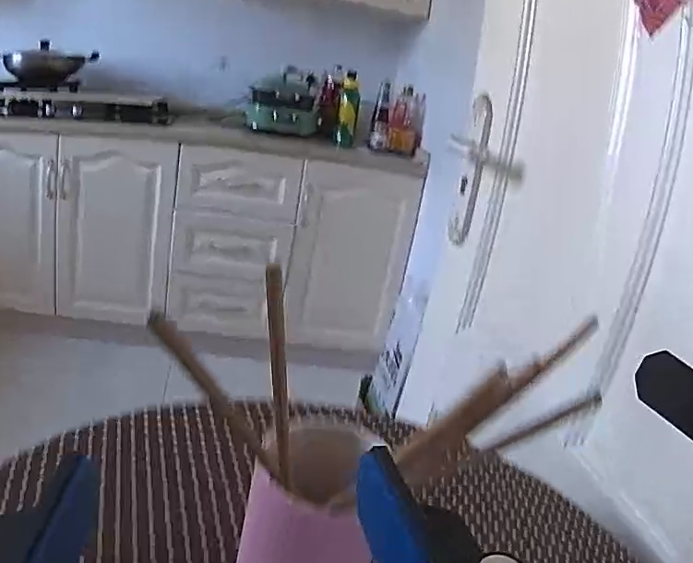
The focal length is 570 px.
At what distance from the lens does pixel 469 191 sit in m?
0.91

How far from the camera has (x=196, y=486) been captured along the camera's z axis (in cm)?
40.7

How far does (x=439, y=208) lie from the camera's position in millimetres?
1840

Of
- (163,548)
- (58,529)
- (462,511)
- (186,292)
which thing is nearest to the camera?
(58,529)

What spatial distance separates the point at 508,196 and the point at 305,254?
118.2cm

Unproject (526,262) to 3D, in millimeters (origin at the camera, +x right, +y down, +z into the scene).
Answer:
(257, -29, 789)

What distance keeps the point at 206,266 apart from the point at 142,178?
14.52 inches

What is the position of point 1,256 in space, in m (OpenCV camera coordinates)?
(-1.195, -0.106, 1.755)

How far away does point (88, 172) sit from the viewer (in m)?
1.72

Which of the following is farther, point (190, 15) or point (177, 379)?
point (190, 15)

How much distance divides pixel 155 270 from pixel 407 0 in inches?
53.72

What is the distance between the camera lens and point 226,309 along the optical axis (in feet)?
6.52

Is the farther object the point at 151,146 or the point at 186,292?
the point at 186,292

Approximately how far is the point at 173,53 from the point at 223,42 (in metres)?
0.21

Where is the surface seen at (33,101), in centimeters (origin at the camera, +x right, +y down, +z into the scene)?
(-108.1, -67.1, 176.4)

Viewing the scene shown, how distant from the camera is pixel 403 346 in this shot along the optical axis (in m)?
1.45

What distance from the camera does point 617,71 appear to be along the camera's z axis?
1.986 feet

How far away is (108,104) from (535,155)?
1562 millimetres

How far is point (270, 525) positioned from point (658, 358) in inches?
8.11

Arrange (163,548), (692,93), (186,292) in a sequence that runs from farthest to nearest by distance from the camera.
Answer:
(186,292) > (692,93) > (163,548)

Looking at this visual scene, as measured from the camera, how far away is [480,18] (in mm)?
1617

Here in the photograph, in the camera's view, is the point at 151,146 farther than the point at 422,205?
No

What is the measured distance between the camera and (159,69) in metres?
2.12
